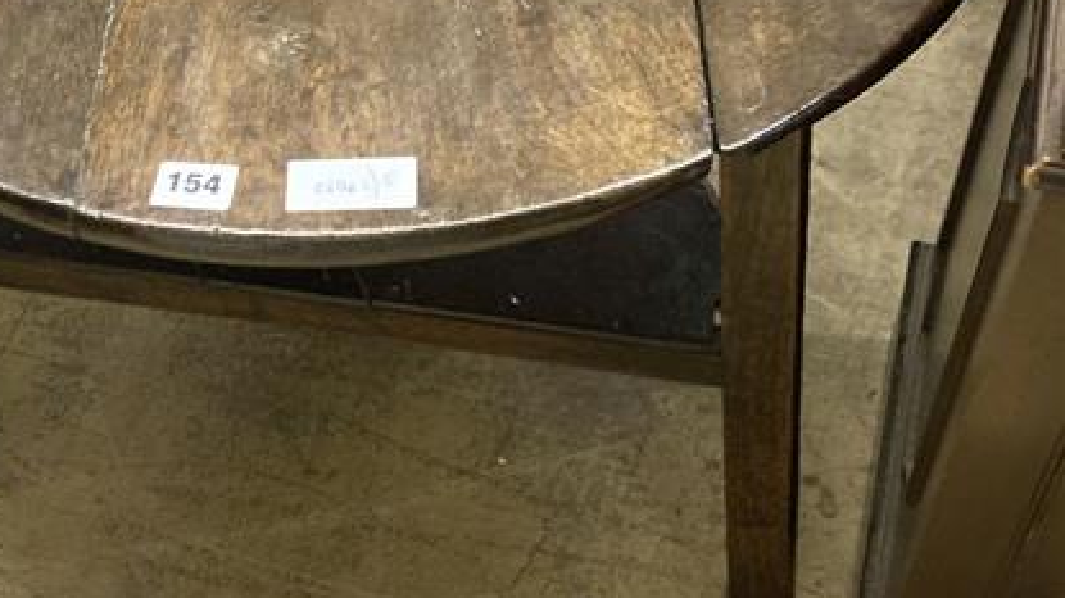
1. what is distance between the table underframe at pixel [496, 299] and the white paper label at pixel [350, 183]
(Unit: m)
0.34 meters.
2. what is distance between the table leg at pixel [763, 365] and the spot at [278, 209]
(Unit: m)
0.40 meters.
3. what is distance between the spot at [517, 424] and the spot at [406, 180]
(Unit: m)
0.60 meters.
